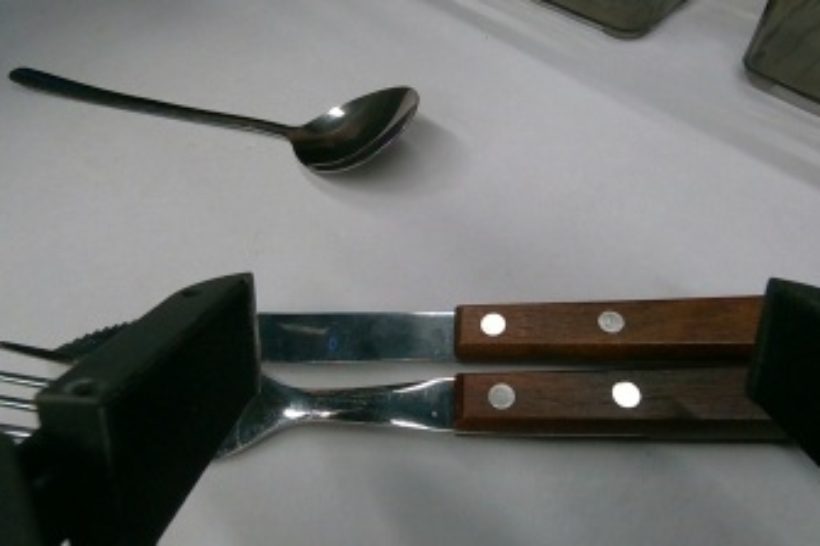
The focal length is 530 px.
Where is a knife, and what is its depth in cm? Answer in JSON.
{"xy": [686, 330], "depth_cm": 12.0}
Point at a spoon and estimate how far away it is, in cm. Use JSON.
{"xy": [340, 140], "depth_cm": 17.0}
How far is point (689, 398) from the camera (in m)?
0.112
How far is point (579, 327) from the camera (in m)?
0.123
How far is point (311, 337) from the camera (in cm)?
13.3
